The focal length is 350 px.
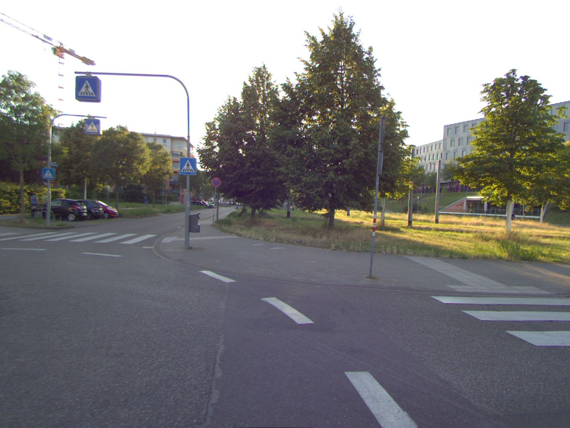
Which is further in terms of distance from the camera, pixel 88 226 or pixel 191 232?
pixel 88 226

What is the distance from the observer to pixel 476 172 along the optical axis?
19.4 m

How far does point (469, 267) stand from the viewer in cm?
928

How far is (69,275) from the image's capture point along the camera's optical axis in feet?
22.5

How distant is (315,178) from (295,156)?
146 centimetres

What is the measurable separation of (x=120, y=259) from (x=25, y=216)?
15159 mm

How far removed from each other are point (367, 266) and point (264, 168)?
1597 cm

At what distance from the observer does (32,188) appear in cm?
2837

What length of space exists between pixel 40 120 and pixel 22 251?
1210 centimetres

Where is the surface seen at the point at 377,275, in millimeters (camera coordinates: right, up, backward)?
(2105, -1356, -8086)

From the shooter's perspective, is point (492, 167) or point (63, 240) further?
point (492, 167)

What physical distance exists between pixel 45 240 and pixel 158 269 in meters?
7.54

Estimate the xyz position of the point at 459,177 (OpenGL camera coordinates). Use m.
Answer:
(9.33, 1.86, -19.05)

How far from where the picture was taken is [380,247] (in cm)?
1224

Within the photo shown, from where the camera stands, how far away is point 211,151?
2458cm

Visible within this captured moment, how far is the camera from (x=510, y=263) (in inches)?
394

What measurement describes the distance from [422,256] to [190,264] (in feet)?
22.7

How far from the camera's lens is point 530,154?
648 inches

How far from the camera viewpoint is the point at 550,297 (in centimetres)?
665

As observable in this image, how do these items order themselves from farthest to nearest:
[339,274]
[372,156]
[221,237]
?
[372,156] > [221,237] > [339,274]

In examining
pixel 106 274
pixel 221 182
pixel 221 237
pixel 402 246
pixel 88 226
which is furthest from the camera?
pixel 221 182

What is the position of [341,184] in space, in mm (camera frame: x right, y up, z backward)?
(2611, 1315, -16324)

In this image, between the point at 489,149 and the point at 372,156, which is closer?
the point at 372,156
